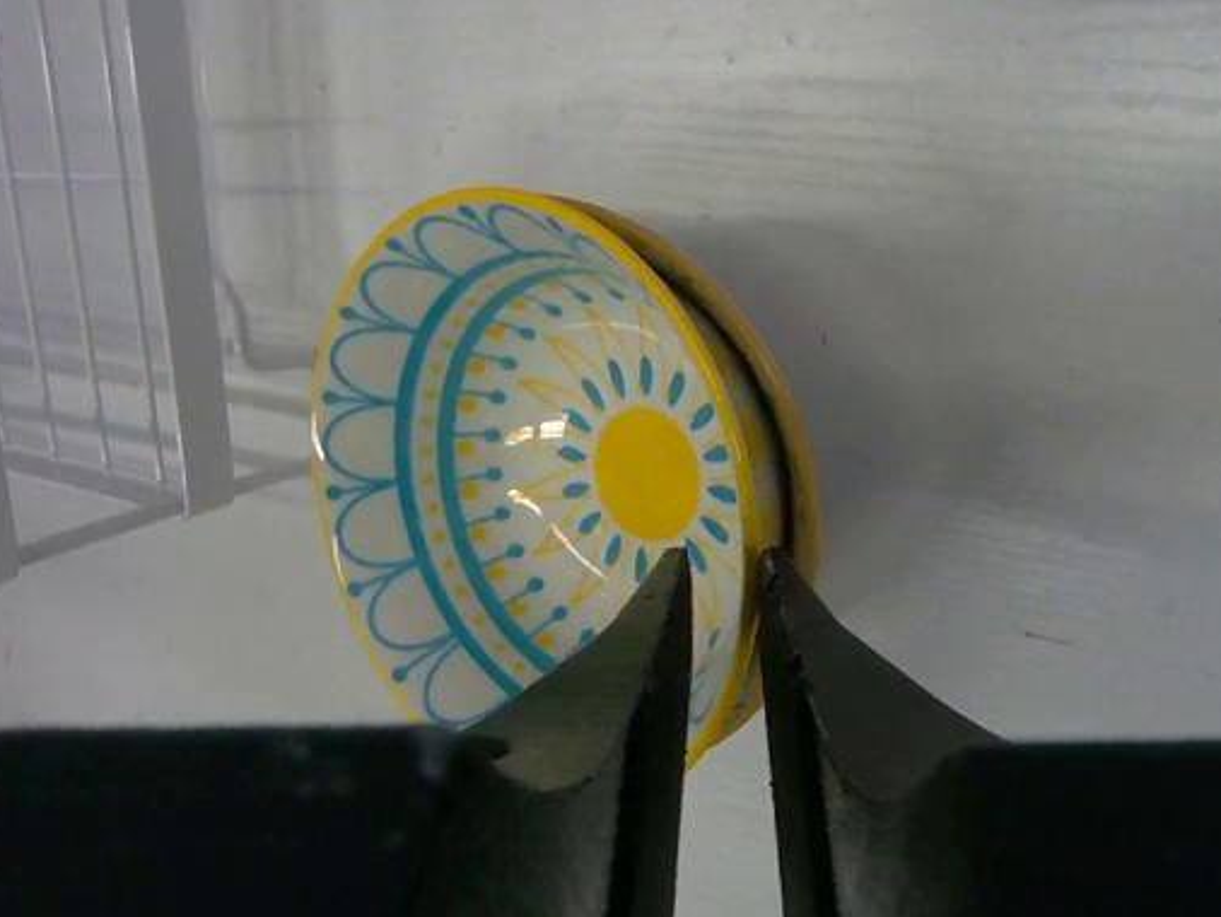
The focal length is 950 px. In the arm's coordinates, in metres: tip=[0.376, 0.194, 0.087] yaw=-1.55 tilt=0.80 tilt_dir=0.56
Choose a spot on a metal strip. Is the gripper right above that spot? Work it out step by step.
Metal strip: at (182, 247)
Spot straight below the gripper: (785, 516)
Error right in the image ~ -0.166 m
Error up in the image ~ 0.046 m
Image right, in the arm's axes = (cos(yaw), sin(yaw)) = (cos(-1.55), sin(-1.55)) = (0.021, -1.000)
Image up, in the arm's axes = (-sin(yaw), cos(yaw)) = (1.000, 0.021)
Move = error right * image right + error up * image up = -0.166 * (0.021, -1.000) + 0.046 * (1.000, 0.021) = (0.043, 0.167) m
Goal = tip + move = (0.376, 0.194) + (0.043, 0.167) = (0.419, 0.361) m
Distance to move = sqrt(0.043**2 + 0.167**2) = 0.172 m
Lined up (within 0.02 m)? 0.172 >= 0.02, so no
